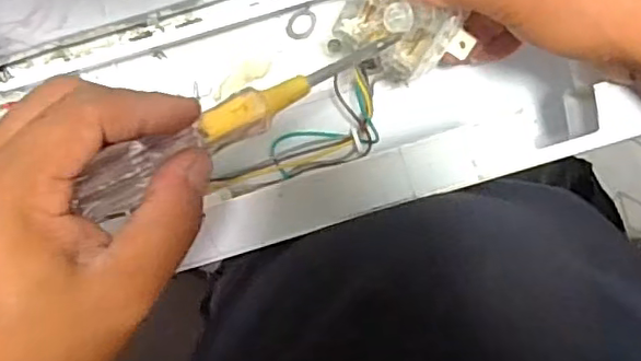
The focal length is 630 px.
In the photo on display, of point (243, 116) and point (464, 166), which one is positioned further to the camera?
point (464, 166)

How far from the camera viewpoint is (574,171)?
0.599m

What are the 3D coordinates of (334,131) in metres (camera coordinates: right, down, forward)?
(0.008, -0.034, 0.443)

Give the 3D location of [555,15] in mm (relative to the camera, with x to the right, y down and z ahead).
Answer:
(106, -76, 302)

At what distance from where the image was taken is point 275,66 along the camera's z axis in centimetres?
46.3

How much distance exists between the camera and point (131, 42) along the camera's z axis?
42.4cm

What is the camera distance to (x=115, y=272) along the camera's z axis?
0.689 ft

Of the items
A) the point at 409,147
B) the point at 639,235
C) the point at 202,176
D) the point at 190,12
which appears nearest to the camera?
the point at 202,176

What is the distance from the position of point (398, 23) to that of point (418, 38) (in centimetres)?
1.4

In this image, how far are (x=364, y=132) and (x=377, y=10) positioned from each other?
3.48 inches

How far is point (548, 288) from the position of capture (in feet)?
0.998

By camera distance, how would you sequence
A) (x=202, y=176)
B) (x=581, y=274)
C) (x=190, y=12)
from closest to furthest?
(x=202, y=176), (x=581, y=274), (x=190, y=12)

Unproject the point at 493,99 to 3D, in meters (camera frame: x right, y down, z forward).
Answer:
(0.117, -0.057, 0.453)

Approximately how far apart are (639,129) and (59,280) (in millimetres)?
308

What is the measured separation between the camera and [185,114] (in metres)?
0.241

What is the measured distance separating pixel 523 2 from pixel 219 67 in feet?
0.774

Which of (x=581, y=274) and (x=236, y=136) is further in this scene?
(x=581, y=274)

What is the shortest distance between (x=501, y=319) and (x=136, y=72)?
0.988 feet

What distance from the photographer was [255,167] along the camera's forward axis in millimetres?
446

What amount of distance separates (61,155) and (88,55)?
10.24 inches

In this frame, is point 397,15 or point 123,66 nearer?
point 397,15

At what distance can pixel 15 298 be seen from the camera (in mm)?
190

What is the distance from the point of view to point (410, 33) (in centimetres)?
37.1
